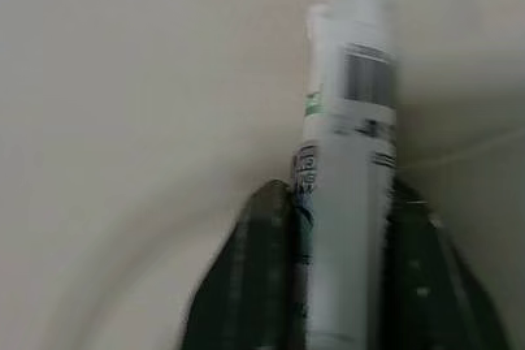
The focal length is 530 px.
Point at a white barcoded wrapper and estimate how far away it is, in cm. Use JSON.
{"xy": [346, 169], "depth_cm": 8.3}
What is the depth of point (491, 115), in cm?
10.2
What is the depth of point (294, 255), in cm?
8.0
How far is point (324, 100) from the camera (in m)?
0.09
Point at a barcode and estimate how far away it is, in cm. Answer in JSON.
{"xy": [368, 74], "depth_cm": 9.0}
